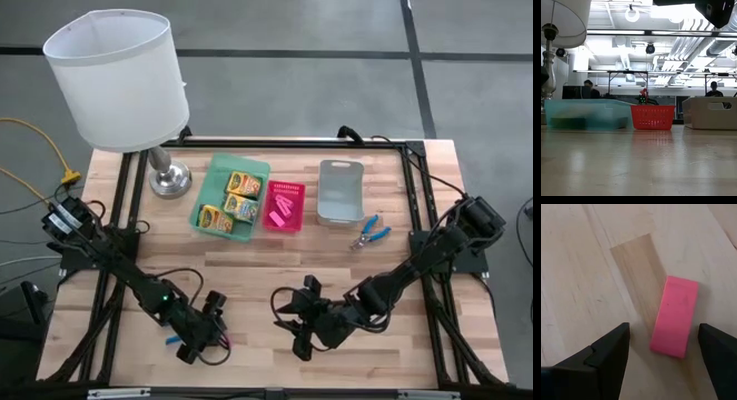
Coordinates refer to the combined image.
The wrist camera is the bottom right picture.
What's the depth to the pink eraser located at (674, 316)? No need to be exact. ~0.11 meters.
